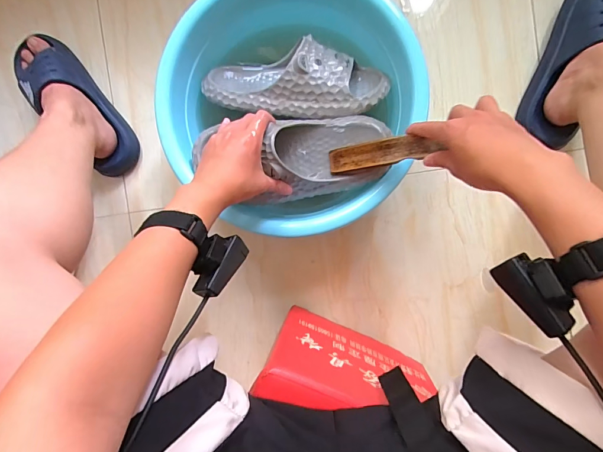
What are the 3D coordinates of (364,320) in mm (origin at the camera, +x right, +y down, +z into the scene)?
(122, 183, 684)

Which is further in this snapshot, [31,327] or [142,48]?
[142,48]

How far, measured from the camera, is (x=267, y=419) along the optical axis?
14.83 inches

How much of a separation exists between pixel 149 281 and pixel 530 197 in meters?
0.324

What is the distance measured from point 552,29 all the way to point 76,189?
2.638 feet

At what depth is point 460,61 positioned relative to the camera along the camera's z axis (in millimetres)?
653

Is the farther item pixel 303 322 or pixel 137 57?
pixel 137 57

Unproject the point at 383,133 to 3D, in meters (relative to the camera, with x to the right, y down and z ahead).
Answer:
(0.116, -0.131, 0.505)

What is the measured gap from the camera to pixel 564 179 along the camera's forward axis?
0.950 ft

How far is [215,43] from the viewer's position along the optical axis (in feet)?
1.965

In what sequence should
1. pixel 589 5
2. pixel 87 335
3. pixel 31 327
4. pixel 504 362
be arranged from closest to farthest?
pixel 87 335 < pixel 31 327 < pixel 504 362 < pixel 589 5

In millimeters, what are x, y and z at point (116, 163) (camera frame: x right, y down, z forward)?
(-355, -120, 685)

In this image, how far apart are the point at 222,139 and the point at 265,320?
389 millimetres

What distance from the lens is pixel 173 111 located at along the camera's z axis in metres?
0.548

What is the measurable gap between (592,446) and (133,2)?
0.923m

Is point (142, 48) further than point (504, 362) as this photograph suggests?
Yes

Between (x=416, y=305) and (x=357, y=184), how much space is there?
29.4cm

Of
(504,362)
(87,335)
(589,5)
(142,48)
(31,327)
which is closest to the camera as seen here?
(87,335)

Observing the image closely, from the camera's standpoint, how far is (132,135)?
2.293 ft

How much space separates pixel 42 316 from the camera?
0.943 feet

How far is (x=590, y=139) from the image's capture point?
0.500 meters

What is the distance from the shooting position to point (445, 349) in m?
0.674

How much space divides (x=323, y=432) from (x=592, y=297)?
0.276m
